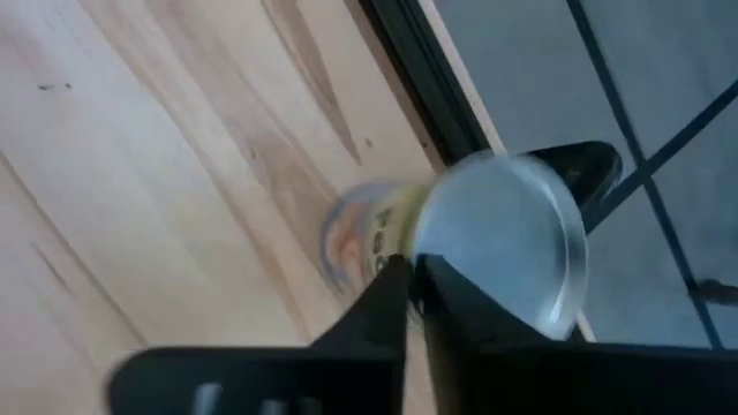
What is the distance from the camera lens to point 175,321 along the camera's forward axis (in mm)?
167

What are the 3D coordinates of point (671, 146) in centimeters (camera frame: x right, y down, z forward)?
(110.2, -23.0, 137.0)

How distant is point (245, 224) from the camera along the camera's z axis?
0.178 meters

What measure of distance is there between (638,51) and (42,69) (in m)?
1.627

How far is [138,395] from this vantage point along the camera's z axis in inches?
1.42

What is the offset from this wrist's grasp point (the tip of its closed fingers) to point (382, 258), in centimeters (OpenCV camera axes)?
(-0.8, -0.2, 1.8)

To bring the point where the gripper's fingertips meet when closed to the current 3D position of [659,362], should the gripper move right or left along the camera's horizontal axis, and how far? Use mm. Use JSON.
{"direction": "right", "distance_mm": 16}

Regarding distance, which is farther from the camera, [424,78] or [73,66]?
[424,78]

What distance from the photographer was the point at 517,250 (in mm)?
121

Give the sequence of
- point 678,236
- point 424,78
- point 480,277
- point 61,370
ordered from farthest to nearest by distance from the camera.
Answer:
1. point 678,236
2. point 424,78
3. point 61,370
4. point 480,277

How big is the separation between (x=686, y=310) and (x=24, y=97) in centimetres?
185.4

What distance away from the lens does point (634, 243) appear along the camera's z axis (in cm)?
128.2

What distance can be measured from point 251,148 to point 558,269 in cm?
14.1

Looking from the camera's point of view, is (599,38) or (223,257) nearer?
(223,257)

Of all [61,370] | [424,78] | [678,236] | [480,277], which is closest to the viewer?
[480,277]

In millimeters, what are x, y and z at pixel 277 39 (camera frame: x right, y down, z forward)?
(-47, -84, 184)

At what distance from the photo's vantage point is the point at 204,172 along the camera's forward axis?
172 mm

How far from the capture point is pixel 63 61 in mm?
152

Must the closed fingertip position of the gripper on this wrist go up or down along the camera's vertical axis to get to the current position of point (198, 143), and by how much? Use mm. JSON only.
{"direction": "up", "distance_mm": 49}

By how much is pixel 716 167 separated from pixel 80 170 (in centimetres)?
196.8

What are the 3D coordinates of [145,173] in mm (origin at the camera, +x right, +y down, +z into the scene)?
(-100, -16, 163)

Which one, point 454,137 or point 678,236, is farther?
point 678,236

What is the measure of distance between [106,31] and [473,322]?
18.6cm

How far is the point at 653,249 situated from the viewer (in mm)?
1319

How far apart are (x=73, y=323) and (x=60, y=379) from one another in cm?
2.3

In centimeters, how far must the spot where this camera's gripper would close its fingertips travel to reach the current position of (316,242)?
9.1

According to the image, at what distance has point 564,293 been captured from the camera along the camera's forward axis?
0.127m
